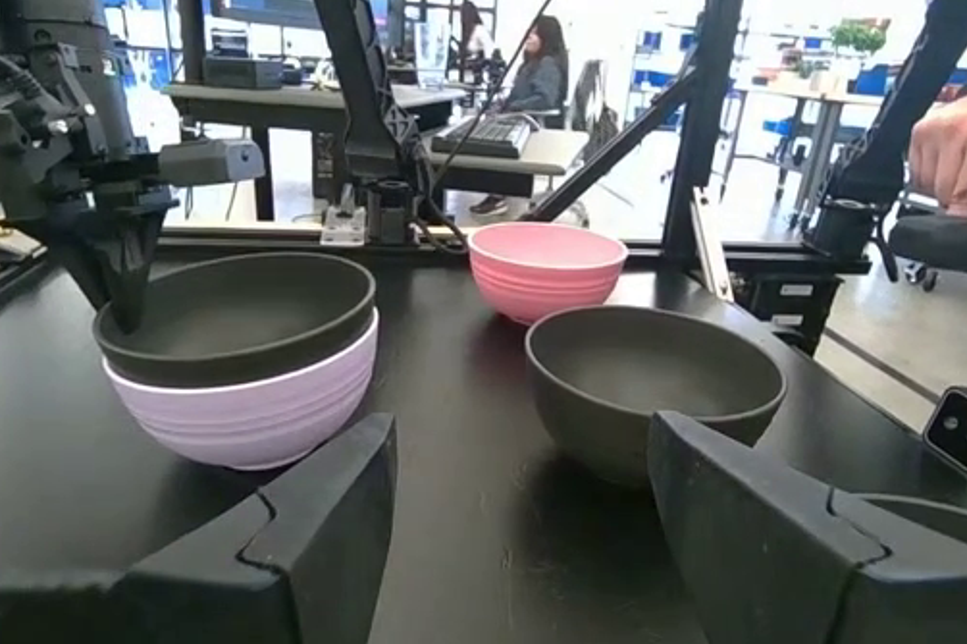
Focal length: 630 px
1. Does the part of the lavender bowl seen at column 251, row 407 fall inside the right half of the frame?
no
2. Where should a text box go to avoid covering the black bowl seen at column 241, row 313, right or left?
right
